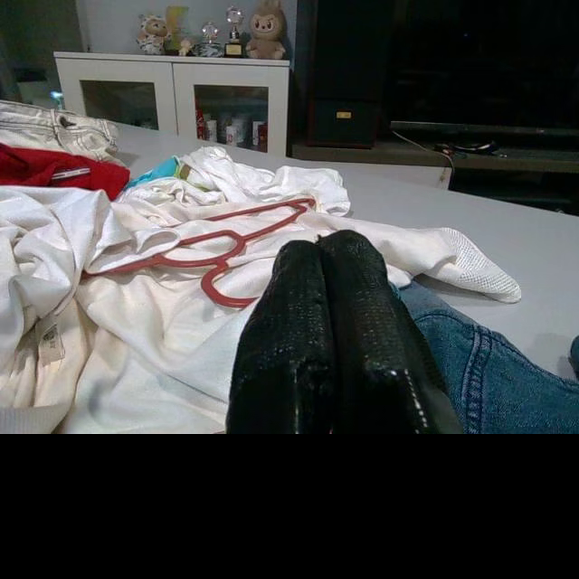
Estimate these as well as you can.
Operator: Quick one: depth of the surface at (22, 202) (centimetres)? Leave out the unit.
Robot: 31.5
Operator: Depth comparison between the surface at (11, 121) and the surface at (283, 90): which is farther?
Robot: surface at (283, 90)
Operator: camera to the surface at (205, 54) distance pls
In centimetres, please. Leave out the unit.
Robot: 120.9
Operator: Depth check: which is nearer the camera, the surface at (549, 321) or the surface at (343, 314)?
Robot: surface at (343, 314)
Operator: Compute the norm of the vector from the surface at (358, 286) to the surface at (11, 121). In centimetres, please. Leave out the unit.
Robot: 63.8
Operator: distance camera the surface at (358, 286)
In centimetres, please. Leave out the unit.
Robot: 7.2
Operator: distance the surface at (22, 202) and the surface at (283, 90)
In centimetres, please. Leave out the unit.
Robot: 103.5
